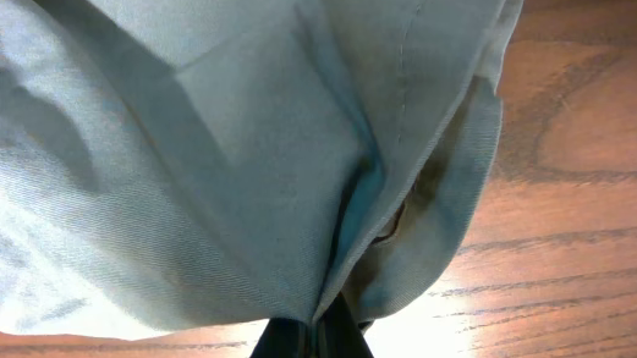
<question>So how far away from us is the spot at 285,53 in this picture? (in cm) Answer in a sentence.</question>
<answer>The depth of the spot at 285,53 is 15.6 cm.</answer>
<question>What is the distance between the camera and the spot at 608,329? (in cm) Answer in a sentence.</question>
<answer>The range from the camera to the spot at 608,329 is 16.4 cm.</answer>
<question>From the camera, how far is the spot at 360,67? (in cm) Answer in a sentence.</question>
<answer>The spot at 360,67 appears at a camera distance of 15.5 cm.</answer>
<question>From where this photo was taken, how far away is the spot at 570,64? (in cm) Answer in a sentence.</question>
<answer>The distance from the camera to the spot at 570,64 is 15.0 cm.</answer>
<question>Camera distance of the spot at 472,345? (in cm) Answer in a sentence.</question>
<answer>The spot at 472,345 is at a depth of 17.1 cm.</answer>
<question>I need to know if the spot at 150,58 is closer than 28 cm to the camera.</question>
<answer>yes</answer>
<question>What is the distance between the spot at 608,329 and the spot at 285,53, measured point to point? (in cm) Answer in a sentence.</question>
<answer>The distance separating the spot at 608,329 and the spot at 285,53 is roughly 17.4 cm.</answer>
